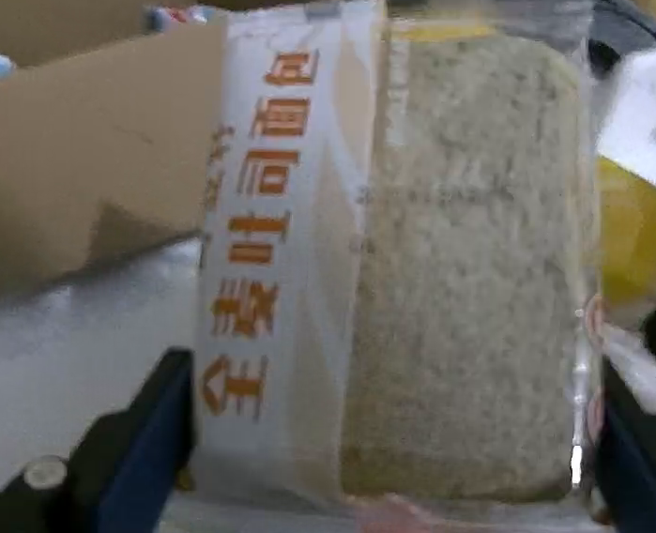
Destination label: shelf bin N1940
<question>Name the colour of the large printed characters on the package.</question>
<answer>Orange-brown</answer>
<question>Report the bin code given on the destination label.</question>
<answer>N1940</answer>
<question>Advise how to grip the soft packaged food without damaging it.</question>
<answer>Gently, with a light squeeze</answer>
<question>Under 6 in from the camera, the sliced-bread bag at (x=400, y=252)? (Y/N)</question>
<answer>Y</answer>
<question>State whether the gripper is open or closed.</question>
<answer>The gripper is open, with its jaws spread wide apart.</answer>
